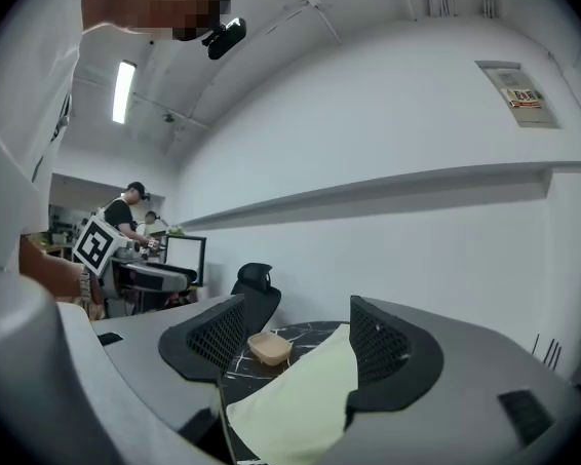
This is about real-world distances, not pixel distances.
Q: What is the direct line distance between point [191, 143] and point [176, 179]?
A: Approximately 1.04 m.
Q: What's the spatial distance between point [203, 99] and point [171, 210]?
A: approx 2.55 m
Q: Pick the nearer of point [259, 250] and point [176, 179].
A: Point [259, 250], it seems.
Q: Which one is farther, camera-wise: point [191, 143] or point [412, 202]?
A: I'd go with point [191, 143].
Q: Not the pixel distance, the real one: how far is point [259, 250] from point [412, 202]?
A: They're about 1.19 m apart.
